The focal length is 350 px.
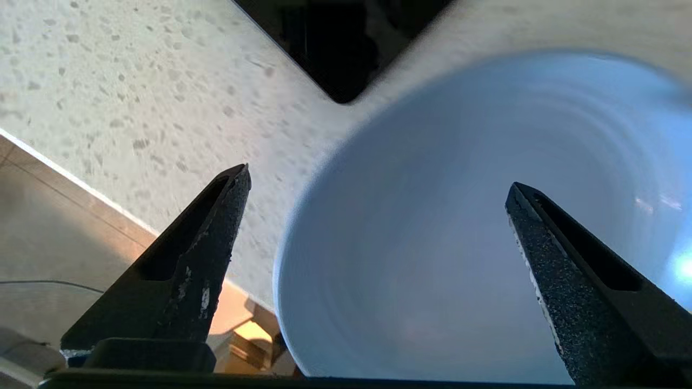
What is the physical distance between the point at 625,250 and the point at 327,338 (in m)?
0.167

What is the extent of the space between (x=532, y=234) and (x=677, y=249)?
0.144m

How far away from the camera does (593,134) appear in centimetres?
15.5

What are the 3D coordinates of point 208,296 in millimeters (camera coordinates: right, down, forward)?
(-34, 24, 87)

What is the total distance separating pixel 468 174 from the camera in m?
0.161

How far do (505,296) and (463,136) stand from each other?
10.2 cm

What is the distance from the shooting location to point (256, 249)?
0.166 metres

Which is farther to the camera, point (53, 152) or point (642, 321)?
point (53, 152)

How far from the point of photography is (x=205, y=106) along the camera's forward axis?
14.2 centimetres

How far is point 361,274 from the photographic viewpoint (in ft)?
0.551

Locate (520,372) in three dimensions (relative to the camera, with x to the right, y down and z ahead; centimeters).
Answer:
(10.4, 10.3, 20.8)

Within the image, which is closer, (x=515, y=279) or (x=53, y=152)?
(x=53, y=152)

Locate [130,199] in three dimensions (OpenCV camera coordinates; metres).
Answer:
(-0.096, 0.000, 0.156)

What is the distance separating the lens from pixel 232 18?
0.129m

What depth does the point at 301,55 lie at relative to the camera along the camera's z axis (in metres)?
0.138

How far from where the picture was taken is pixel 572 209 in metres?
0.178

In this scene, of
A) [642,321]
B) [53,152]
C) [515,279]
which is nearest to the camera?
[642,321]

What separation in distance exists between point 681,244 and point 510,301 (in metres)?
0.089

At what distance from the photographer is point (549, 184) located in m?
0.170

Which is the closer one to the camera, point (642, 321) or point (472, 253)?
point (642, 321)

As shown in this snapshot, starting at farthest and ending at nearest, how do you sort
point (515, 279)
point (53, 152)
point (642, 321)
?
point (515, 279) → point (53, 152) → point (642, 321)

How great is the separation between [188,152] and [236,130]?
23mm

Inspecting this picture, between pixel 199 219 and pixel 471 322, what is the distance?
0.169 metres
